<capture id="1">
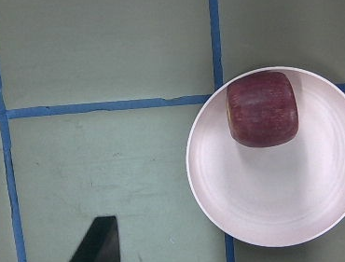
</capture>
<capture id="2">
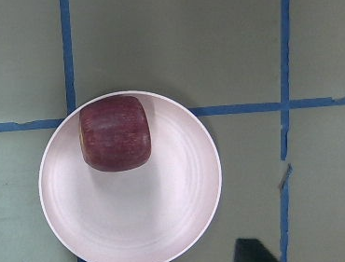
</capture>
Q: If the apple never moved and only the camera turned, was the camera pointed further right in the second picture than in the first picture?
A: Yes.
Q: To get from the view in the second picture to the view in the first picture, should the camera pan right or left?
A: Left.
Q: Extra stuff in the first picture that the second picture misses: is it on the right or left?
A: Left.
